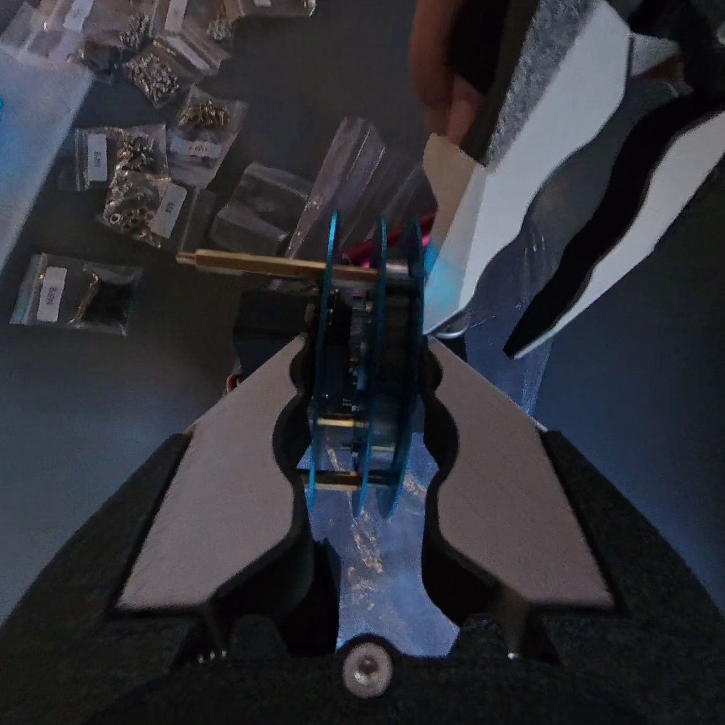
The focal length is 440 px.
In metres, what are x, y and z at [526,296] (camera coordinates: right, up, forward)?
(0.098, 0.038, 0.262)

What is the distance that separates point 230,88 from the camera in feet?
0.945

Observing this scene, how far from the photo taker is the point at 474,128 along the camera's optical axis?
0.120 meters

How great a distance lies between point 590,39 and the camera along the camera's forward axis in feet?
0.352

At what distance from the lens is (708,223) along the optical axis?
285 millimetres

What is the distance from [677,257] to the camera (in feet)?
0.909

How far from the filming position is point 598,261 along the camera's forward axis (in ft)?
0.492

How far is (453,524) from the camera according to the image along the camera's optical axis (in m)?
0.072

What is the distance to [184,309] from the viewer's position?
24.9 centimetres

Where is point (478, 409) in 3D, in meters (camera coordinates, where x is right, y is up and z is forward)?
(0.026, -0.011, 0.099)

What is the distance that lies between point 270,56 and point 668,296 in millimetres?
292

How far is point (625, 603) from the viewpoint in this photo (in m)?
0.060

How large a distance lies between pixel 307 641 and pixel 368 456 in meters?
0.132

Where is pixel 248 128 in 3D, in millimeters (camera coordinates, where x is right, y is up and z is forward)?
(-69, 142, 281)

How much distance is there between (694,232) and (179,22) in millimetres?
355

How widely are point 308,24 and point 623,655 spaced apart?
36.7 cm
